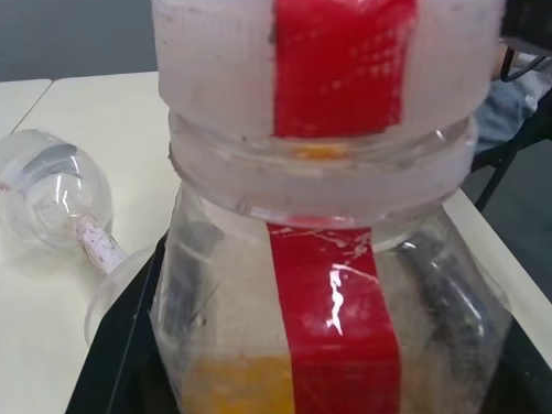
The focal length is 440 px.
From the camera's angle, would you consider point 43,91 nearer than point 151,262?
No

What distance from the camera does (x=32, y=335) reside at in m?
0.24

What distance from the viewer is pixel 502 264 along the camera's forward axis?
29.2 cm

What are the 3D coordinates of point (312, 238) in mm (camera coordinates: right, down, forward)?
(5, 4, 61)

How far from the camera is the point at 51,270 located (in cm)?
27.6

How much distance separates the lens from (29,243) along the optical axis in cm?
25.9

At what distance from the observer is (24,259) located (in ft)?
0.93

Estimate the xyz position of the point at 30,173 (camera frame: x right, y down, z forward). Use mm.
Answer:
(-152, -21, 261)

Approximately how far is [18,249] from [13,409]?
0.397 ft

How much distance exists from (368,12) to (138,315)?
0.06 m

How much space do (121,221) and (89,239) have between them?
79 mm

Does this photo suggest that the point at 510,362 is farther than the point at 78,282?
No

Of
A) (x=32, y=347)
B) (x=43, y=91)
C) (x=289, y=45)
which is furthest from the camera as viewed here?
(x=43, y=91)

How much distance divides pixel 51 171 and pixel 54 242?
0.150 feet

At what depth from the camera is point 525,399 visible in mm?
63

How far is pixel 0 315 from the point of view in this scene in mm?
248

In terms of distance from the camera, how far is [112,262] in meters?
0.23
